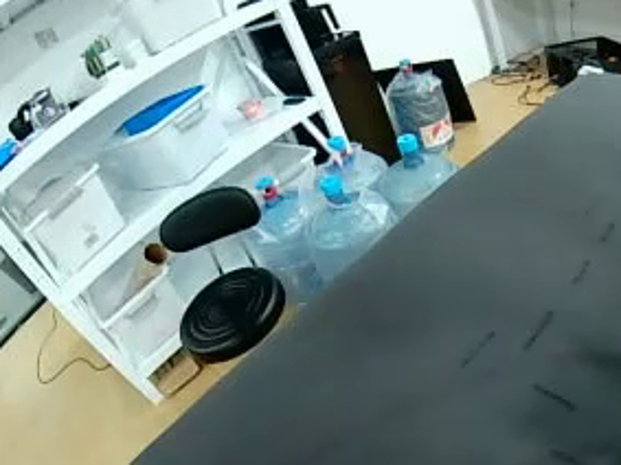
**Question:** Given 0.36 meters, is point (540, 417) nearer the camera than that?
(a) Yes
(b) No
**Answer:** a

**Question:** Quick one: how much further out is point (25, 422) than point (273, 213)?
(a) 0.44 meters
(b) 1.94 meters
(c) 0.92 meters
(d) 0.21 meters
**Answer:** a

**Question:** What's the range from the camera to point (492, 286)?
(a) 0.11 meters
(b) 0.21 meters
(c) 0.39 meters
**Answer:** c

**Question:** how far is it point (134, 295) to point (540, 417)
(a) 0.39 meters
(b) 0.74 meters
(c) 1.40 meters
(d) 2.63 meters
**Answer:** c

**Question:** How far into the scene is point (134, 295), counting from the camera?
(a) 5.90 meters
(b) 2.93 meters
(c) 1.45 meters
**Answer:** c

